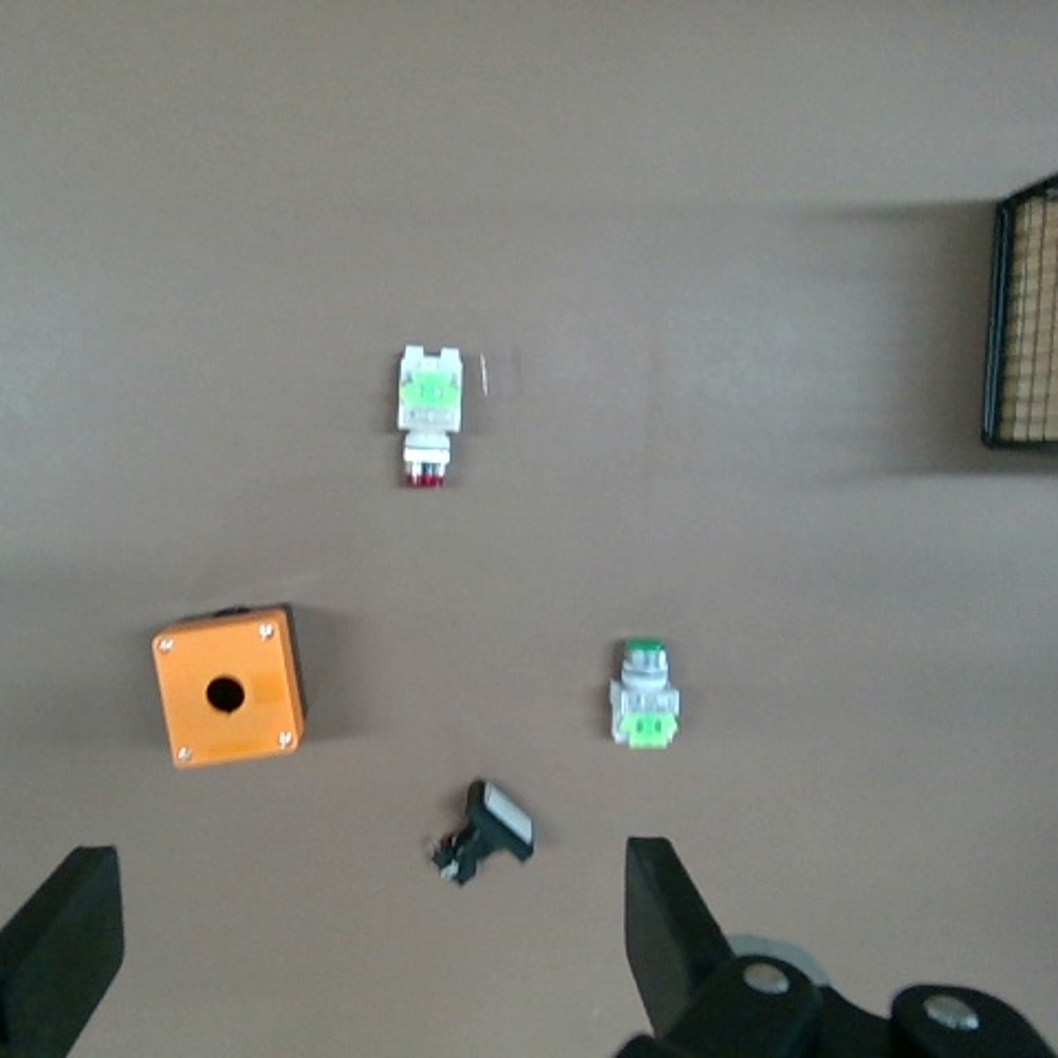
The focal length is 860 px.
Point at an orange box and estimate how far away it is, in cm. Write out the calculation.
Location: (228, 666)
Edge pixels: (218, 614), (241, 760)
Apparent span = √((241 - 218)² + (760 - 614)²) = 148 px
Actual span ≈ 8.4 cm
Depth = focal length · actual span / apparent span = 860 · 8.4 / 148 = 48.8 cm
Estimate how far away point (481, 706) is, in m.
0.55
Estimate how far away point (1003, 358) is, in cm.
54.0
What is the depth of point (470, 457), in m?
0.54
